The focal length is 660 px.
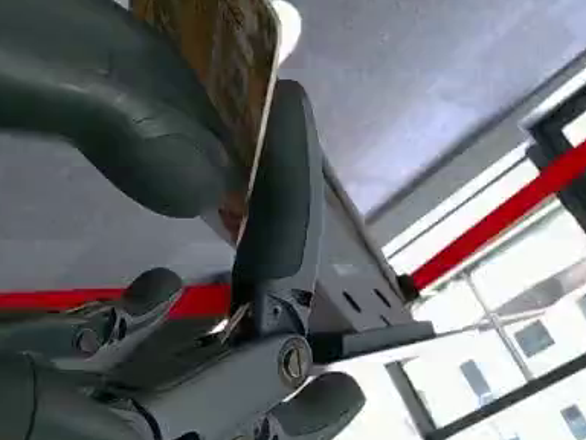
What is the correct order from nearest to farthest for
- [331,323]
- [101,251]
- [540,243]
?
[331,323], [101,251], [540,243]

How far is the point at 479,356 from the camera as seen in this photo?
3.901m

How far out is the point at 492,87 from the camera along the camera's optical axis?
3081 millimetres

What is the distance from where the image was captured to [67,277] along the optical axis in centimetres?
275.0

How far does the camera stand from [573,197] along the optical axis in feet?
11.257

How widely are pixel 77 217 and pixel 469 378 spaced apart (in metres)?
2.561

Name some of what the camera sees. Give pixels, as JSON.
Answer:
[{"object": "dark patterned card", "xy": [205, 17]}]

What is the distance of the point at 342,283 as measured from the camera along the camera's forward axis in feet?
4.013

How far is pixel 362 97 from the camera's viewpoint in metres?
2.610

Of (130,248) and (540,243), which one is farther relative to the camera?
(540,243)

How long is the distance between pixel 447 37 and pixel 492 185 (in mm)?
1470

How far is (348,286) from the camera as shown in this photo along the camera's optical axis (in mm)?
1221

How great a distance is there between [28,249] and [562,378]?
2733 millimetres

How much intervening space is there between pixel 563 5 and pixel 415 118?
2.388 feet

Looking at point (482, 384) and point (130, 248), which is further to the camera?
point (482, 384)

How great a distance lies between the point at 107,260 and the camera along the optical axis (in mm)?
2794

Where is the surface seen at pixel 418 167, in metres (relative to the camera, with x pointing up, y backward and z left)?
(0.276, -3.534, -0.654)

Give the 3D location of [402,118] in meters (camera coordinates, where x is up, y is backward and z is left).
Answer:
(0.443, -2.931, -0.470)
